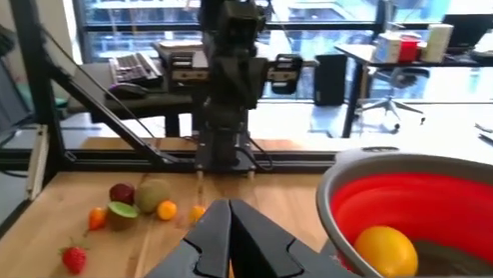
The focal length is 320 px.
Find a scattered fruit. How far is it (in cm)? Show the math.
Position in the image: (121, 212)
Endpoints: (107, 215), (136, 218)
Span in pixels = √((136 − 107)² + (218 − 215)²) = 29 px
Real span ≈ 4.6 cm
Depth = focal length × real span ÷ span in pixels = 320 × 4.6 ÷ 29 = 50.8 cm
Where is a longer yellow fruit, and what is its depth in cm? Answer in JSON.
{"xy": [385, 248], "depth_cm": 23.2}
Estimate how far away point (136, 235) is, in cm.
51.2
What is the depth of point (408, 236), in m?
0.27
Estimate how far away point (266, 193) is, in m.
0.62
